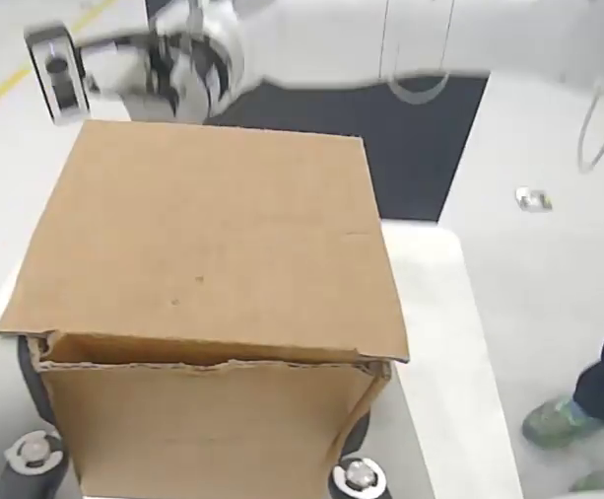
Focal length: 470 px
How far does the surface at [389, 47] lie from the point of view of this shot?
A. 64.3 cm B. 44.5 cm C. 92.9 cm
B
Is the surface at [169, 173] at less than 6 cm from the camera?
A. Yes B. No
B
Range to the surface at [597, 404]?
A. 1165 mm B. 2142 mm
A
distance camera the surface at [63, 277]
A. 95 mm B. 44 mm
A
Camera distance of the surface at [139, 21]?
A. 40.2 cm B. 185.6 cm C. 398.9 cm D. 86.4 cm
C
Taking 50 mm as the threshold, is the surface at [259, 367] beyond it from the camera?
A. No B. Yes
B
